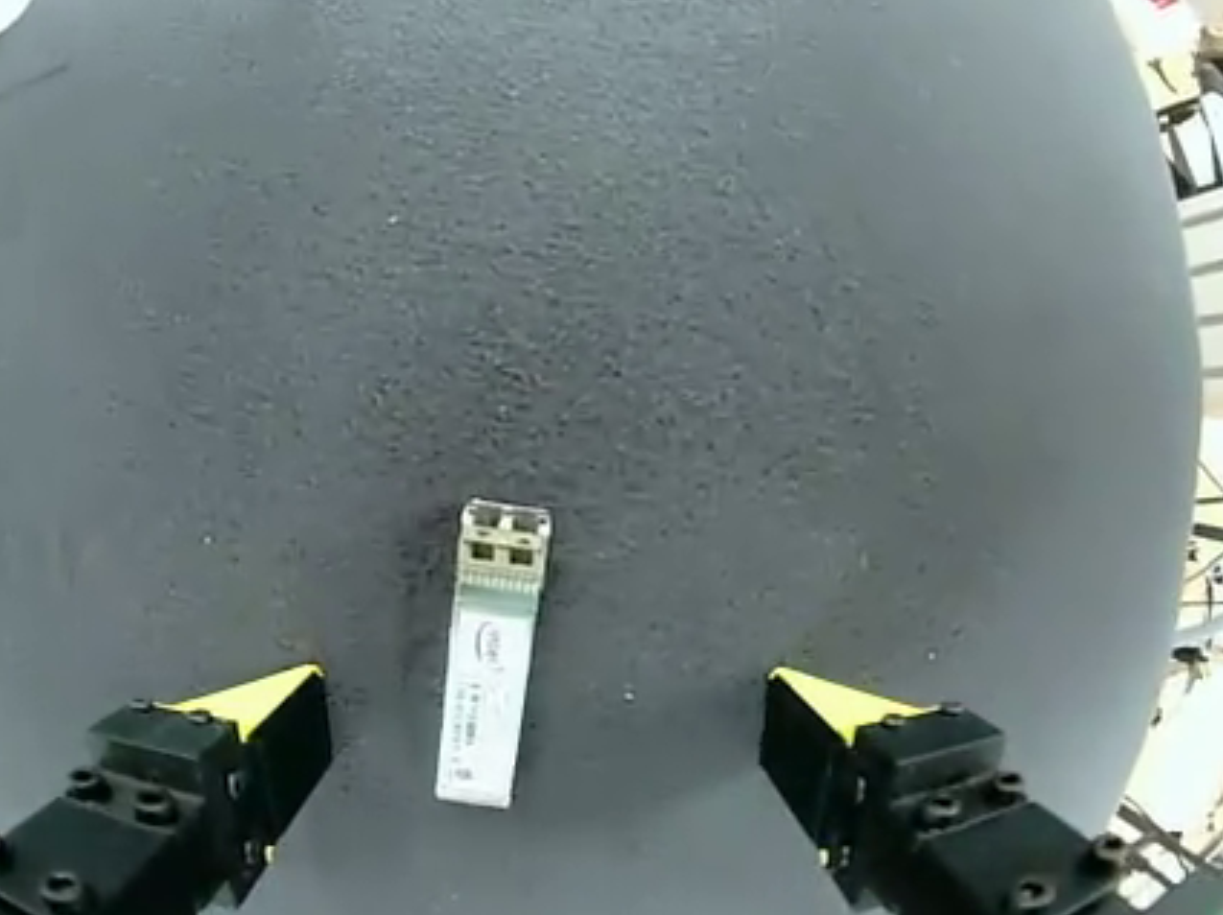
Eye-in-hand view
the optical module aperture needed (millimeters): 13
